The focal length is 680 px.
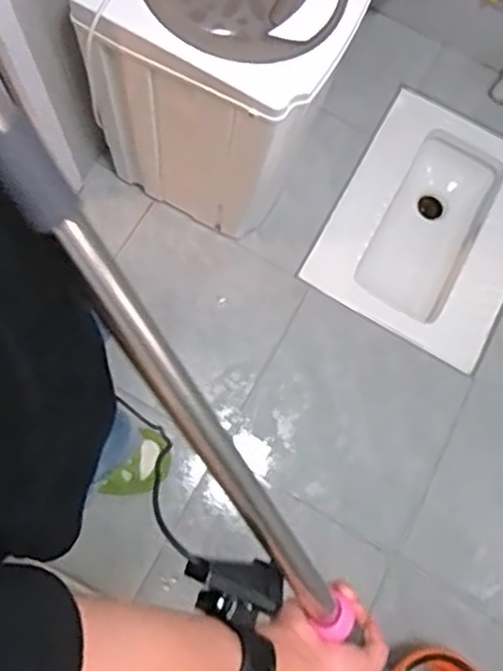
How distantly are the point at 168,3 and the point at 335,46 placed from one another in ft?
0.786

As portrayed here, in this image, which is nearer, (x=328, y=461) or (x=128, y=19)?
(x=128, y=19)

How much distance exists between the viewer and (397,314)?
1.495m

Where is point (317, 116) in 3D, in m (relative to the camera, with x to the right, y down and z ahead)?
(0.157, -0.516, 1.542)

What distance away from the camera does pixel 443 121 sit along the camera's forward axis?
161.1cm

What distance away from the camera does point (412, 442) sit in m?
1.400

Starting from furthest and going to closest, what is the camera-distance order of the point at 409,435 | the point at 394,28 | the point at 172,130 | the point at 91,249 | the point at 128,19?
the point at 394,28 → the point at 409,435 → the point at 172,130 → the point at 128,19 → the point at 91,249

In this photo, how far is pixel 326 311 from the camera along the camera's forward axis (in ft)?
4.861

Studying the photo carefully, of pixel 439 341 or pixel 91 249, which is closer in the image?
pixel 91 249

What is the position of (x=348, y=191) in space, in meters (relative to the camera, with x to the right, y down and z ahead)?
(0.221, -0.334, 1.527)

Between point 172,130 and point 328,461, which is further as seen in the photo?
point 328,461

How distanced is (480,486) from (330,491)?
0.311 metres

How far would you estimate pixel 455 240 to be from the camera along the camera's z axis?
1.684 m

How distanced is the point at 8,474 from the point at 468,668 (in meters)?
1.032

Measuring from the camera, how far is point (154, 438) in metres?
1.358

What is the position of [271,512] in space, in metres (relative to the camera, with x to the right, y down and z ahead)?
(0.013, 0.120, 0.508)

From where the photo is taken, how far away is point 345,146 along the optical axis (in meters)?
1.535

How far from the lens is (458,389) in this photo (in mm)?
1435

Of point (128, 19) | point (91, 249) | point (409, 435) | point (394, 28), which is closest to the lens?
point (91, 249)

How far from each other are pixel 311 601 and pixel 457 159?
132.1 cm

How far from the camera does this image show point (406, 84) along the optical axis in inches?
63.61

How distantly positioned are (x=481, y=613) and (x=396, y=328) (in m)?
0.550

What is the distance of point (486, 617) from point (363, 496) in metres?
0.298
